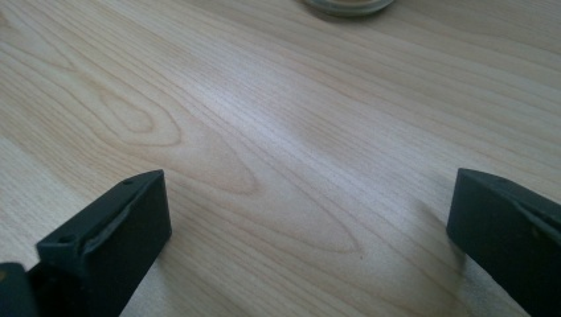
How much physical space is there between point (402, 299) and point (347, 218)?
2.5cm

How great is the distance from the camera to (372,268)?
0.08 meters

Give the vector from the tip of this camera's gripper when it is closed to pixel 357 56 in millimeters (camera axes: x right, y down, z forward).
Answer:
(23, -48, 5)

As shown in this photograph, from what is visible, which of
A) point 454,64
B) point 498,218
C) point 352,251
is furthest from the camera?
point 454,64

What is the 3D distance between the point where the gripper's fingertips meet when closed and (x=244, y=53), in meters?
0.06

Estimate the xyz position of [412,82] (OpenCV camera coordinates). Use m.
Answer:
(0.051, -0.029, 0.111)

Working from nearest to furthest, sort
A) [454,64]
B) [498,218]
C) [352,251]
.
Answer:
[498,218]
[352,251]
[454,64]

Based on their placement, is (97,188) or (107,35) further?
(107,35)

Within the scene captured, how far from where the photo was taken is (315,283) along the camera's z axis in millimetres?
79

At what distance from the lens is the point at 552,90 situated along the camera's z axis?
0.356 feet

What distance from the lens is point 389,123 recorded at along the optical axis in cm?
10.2

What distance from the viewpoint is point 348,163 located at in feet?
0.31

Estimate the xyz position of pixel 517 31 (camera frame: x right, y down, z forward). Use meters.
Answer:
(0.103, -0.055, 0.123)

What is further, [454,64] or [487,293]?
[454,64]

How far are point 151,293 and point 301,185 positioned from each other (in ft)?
0.17

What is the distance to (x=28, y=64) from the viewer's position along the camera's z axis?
117 millimetres

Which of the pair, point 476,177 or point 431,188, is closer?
point 476,177

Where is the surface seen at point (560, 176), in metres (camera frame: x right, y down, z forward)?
(0.090, 0.006, 0.092)

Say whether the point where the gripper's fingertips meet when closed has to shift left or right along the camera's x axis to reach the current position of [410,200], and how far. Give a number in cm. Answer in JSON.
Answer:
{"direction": "right", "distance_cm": 3.2}

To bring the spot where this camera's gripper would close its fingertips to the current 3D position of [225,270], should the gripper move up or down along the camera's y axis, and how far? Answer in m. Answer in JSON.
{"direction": "down", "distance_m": 0.025}

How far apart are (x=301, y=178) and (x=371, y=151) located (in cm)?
2.6

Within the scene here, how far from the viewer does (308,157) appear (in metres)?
0.10

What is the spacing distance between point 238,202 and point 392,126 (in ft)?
0.20

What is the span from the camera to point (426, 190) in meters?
0.09

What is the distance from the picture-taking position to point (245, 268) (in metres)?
0.08

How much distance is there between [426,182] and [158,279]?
0.09m

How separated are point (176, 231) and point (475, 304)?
86 millimetres
